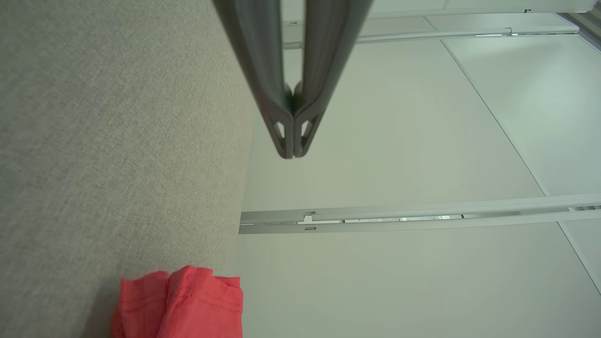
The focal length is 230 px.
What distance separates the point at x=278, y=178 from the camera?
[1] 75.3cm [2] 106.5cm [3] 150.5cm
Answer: 1
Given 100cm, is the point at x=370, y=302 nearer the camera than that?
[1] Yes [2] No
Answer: 1
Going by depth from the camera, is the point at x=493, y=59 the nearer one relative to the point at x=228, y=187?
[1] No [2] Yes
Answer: 1
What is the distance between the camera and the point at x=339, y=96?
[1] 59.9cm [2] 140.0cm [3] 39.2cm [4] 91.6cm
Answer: 4
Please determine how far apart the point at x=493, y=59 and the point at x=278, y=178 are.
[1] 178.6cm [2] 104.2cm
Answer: 2
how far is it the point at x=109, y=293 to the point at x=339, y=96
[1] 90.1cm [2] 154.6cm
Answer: 1
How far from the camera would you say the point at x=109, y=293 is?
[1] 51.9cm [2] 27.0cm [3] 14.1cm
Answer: 3
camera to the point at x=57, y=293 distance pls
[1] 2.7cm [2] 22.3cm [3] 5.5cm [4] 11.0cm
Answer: 4
